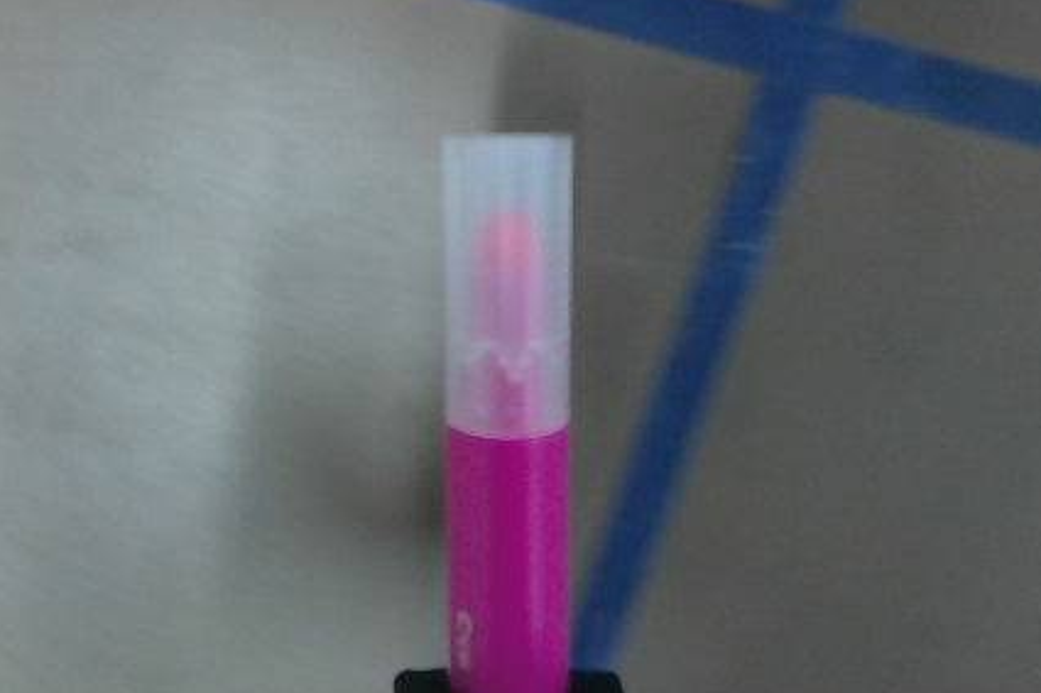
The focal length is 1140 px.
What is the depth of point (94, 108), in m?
0.180
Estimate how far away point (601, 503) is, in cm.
19.3
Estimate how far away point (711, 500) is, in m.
0.194
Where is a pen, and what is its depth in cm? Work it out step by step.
Location: (505, 182)
Opposite edges: (449, 526), (567, 526)
Span in the image = 567 - 449 = 118 px
Real span: about 1.4 cm
Depth = focal length * real span / span in the image = 1140 * 1.4 / 118 = 13.5 cm
